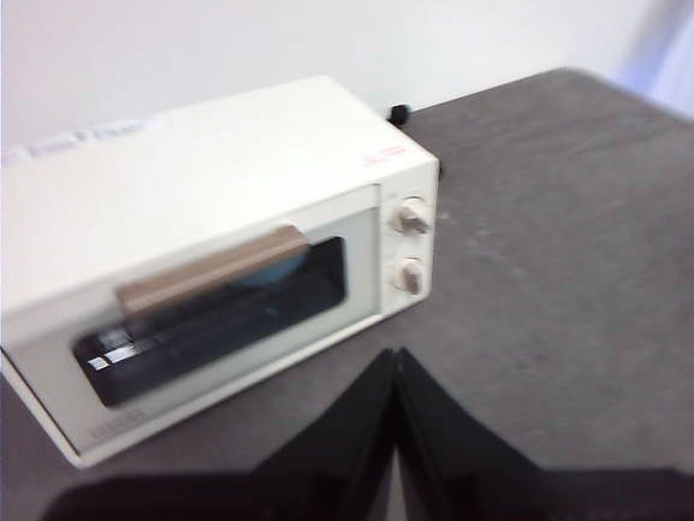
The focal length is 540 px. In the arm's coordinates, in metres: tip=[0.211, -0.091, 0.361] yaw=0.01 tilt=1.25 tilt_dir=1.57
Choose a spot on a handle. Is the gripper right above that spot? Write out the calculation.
Handle: at (142, 296)
Where the gripper would land: below the image
Offset right in the image ≈ -0.167 m
Offset up in the image ≈ 0.192 m
Image right, in the arm's axes = (cos(yaw), sin(yaw)) = (cos(0.01), sin(0.01)) = (1.000, 0.010)
Image up, in the arm's axes = (-sin(yaw), cos(yaw)) = (-0.010, 1.000)
Move = offset right · image right + offset up · image up = -0.167 · (1.000, 0.010) + 0.192 · (-0.010, 1.000) = (-0.169, 0.190) m
New position = tip + move = (0.211, -0.091) + (-0.169, 0.190) = (0.042, 0.099) m
Distance to move = √((-0.169)² + 0.190²) = 0.254 m
Lined up (within 0.02 m)? 0.254 ≥ 0.02, so no
